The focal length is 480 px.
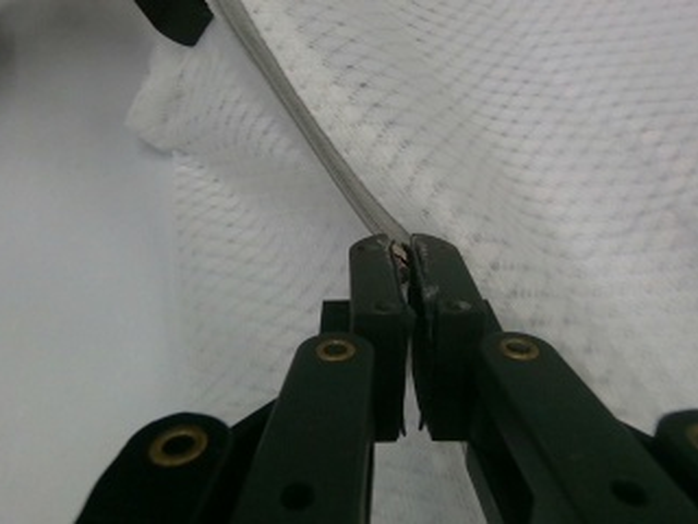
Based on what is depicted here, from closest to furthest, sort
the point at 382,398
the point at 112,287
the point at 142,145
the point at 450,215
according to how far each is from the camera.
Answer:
the point at 382,398
the point at 450,215
the point at 112,287
the point at 142,145

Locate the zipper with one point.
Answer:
[315,140]

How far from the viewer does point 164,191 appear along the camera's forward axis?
0.188 m

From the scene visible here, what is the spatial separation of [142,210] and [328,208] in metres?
0.086

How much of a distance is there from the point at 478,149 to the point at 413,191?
0.155 ft

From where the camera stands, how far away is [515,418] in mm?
58

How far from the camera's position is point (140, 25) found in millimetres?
248

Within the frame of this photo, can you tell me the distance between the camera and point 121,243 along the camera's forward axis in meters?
0.183

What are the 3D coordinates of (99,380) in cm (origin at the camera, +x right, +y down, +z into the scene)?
(-8.2, 3.9, 15.9)

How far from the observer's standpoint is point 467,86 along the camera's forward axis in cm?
16.9

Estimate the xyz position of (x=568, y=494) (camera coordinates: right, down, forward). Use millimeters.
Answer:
(22, 23, 46)

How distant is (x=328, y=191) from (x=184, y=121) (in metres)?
0.077

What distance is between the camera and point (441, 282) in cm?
8.2

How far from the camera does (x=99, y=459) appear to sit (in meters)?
0.147

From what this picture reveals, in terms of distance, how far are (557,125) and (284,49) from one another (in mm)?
92

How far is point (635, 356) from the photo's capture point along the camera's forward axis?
11.7 centimetres

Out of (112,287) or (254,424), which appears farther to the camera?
(112,287)
